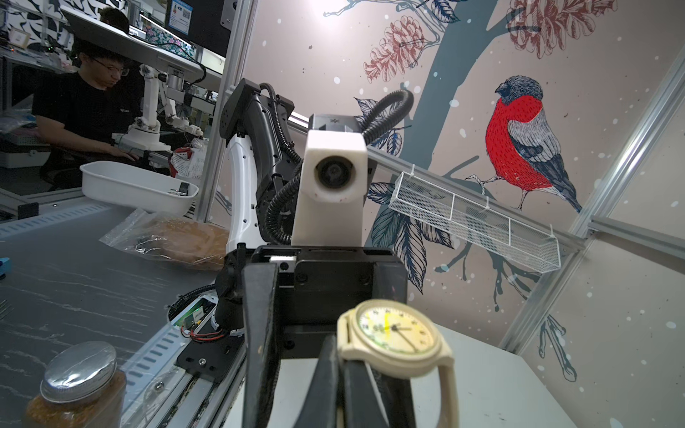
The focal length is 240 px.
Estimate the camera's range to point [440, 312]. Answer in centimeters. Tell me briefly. It's 76.7 cm away.
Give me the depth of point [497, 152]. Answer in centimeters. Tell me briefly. Around 65.0 cm.
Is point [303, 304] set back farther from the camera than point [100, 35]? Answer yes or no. No.
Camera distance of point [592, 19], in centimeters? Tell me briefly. I'd estimate 57.5 cm.
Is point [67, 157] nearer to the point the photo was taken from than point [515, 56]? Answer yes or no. No.
